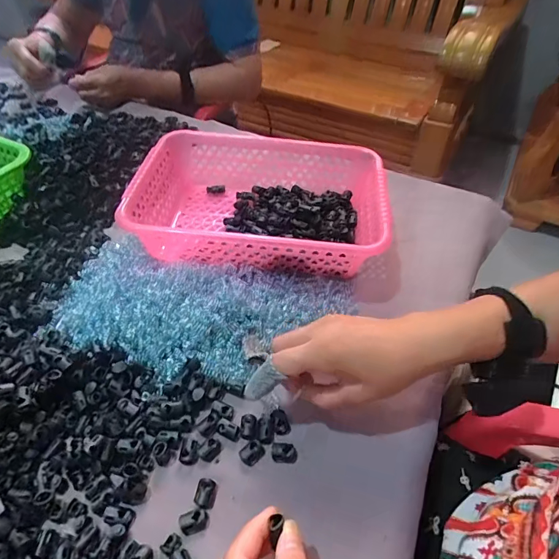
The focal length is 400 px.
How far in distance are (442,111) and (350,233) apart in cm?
82.6

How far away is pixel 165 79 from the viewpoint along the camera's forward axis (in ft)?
2.83

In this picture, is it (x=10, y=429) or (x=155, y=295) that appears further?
(x=155, y=295)

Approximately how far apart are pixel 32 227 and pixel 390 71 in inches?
59.86

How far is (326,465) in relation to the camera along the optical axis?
0.34m

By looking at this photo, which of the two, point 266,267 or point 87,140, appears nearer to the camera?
point 266,267

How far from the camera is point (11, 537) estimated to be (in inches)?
11.47

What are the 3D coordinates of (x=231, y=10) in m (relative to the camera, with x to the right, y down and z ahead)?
(-0.104, -0.591, 0.882)

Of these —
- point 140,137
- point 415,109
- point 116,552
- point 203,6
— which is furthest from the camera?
point 415,109

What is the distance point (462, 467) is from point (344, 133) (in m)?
1.22

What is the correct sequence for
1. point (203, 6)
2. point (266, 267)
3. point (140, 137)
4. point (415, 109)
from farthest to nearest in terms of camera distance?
point (415, 109) → point (203, 6) → point (140, 137) → point (266, 267)

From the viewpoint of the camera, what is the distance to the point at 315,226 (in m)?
0.50

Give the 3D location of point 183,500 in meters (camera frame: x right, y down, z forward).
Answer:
(-0.077, 0.178, 0.323)

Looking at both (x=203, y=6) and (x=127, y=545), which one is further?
(x=203, y=6)

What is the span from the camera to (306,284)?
483mm

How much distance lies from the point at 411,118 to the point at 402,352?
1.29 meters

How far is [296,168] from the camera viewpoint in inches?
23.15

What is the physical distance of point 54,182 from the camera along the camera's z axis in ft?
1.85

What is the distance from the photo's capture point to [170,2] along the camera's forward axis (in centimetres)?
96.6

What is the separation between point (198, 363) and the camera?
393 millimetres

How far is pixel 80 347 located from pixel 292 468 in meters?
0.24

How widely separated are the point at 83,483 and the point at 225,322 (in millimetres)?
186

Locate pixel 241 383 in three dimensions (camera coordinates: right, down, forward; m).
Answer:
(-0.037, 0.101, 0.392)
